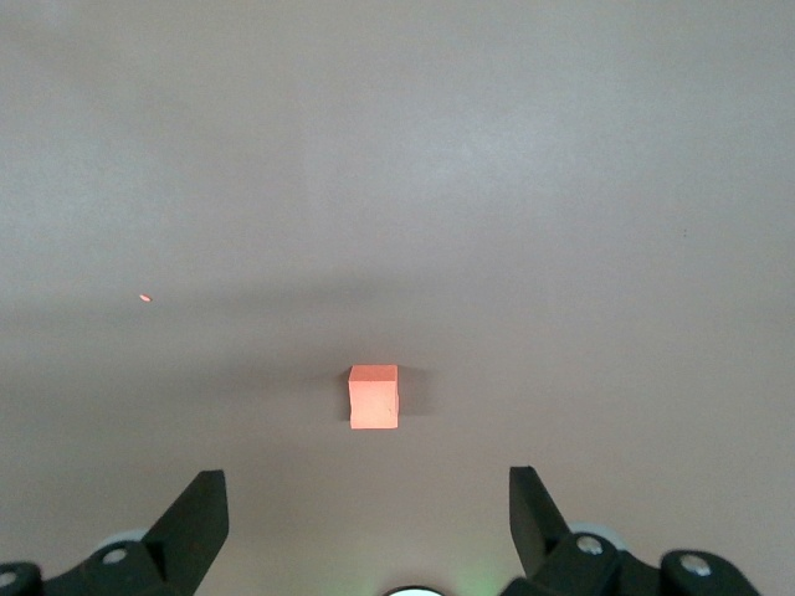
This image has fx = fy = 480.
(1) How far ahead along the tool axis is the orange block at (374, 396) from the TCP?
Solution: Along the gripper's pointing direction, the orange block at (374, 396) lies ahead of the fingertips by 42.2 cm.
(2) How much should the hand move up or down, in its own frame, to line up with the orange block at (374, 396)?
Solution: In the gripper frame, the vertical correction needed to align with the orange block at (374, 396) is 10.9 cm down.
